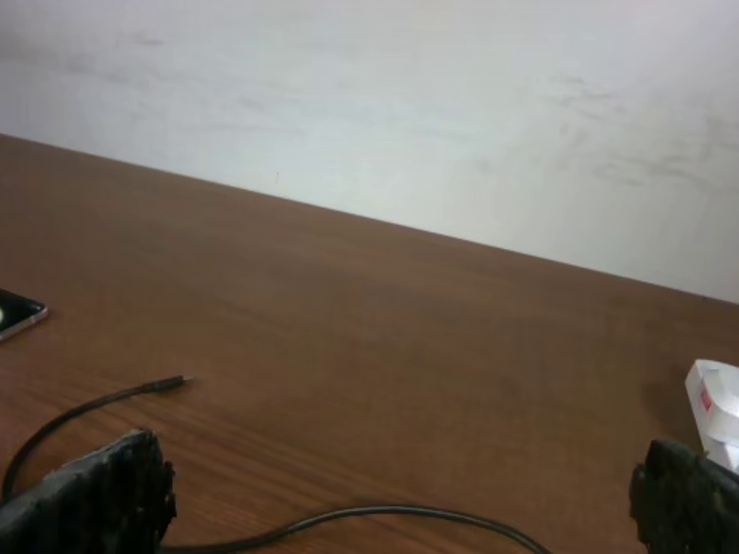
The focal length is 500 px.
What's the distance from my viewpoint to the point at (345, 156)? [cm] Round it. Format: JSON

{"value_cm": 64}

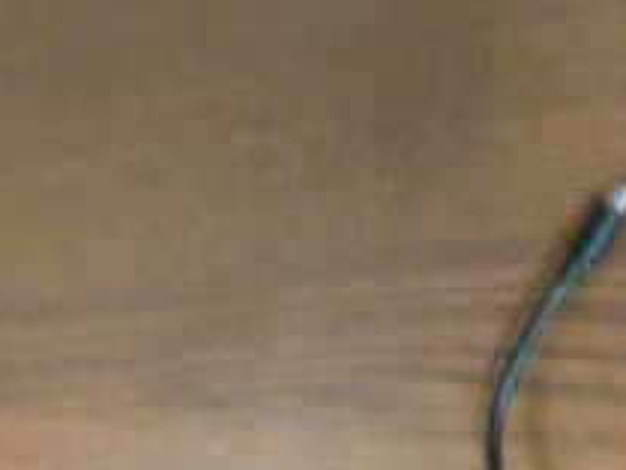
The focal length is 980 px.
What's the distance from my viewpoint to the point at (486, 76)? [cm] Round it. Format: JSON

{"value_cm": 30}

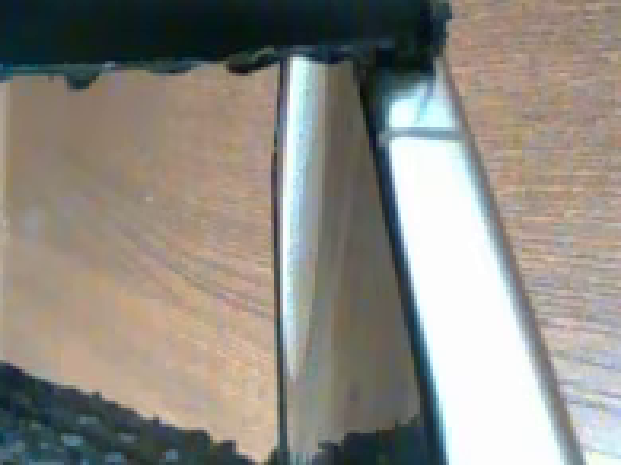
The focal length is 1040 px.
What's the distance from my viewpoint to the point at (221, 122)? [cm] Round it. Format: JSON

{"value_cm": 43}

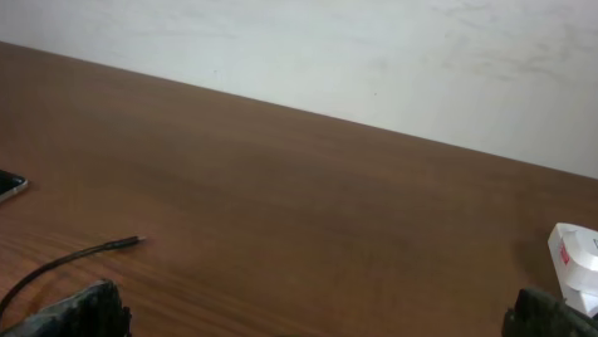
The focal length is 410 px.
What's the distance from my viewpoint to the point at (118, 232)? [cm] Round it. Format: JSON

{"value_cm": 37}

